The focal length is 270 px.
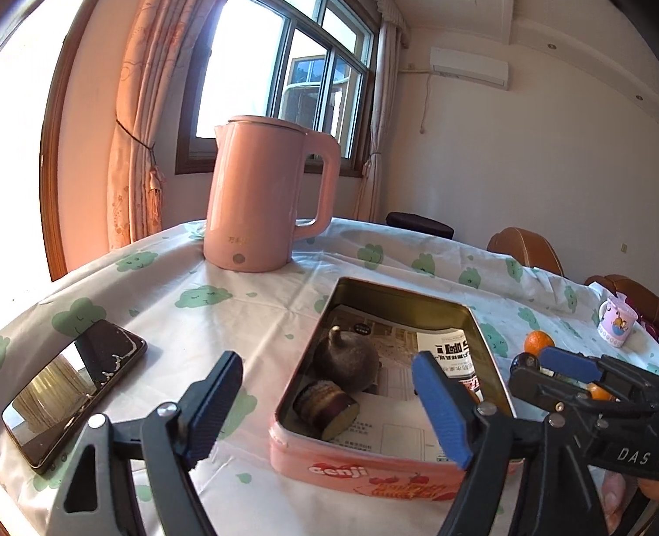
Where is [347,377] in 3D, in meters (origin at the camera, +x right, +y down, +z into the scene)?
(0.012, 0.073, 0.168)

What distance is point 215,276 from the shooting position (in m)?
0.33

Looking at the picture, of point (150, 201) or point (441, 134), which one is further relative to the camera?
point (441, 134)

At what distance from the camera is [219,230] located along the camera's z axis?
1.133 ft

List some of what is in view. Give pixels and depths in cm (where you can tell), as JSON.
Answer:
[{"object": "pink kettle", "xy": [264, 195], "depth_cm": 34.1}, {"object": "pink tin box", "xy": [402, 295], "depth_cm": 27.7}, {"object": "mug", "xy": [615, 322]}, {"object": "brown round fruit", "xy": [344, 361], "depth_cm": 17.1}, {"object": "phone", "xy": [72, 387]}]

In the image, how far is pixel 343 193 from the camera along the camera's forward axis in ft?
7.14

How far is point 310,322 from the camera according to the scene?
271 mm

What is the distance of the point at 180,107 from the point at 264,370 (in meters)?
1.03

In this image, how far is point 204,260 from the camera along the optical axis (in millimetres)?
371

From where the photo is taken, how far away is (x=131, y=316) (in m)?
0.22

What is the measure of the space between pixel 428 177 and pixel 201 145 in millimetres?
2105

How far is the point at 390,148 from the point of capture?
2459 millimetres

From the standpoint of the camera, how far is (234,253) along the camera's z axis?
351 millimetres

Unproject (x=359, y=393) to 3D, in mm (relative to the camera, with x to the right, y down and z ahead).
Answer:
(24, 97, 191)

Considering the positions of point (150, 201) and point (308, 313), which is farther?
point (150, 201)

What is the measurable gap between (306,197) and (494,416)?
5.751ft

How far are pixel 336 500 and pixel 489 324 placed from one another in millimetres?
311

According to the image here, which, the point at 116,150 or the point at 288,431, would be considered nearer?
the point at 288,431
